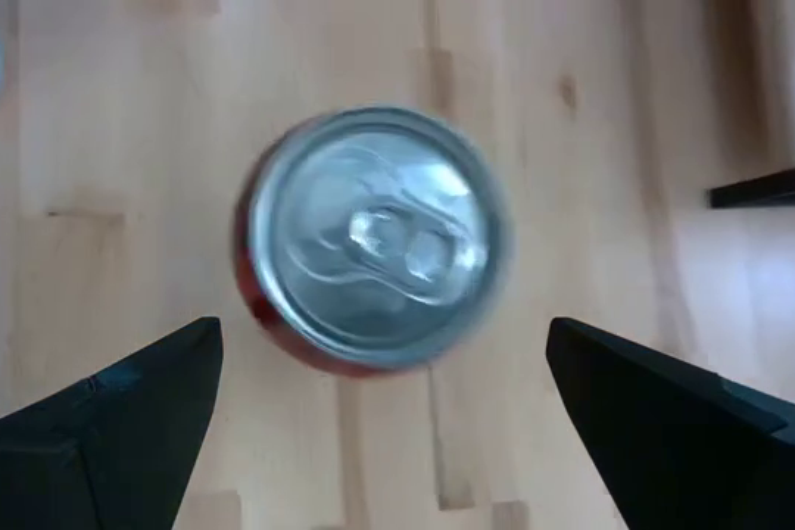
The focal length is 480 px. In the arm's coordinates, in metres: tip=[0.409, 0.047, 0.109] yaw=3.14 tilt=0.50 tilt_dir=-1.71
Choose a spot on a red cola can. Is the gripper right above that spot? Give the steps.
Red cola can: pixel (373, 230)
Going straight down, the gripper lands at: (397, 341)
Gap right in the image ~ -0.007 m
Gap up in the image ~ 0.023 m
Image right, in the arm's axes = (cos(yaw), sin(yaw)) = (cos(3.14), sin(3.14)) = (-1.000, 0.002)
Image up, in the arm's axes = (-sin(yaw), cos(yaw)) = (-0.002, -1.000)
Move = gap right * image right + gap up * image up = -0.007 * (-1.000, 0.002) + 0.023 * (-0.002, -1.000) = (0.007, -0.023) m
Goal = tip + move = (0.409, 0.047) + (0.007, -0.023) = (0.416, 0.024) m
Distance to move = sqrt(0.007**2 + (-0.023)**2) = 0.024 m
Lined up (within 0.02 m)? 0.024 >= 0.02, so no
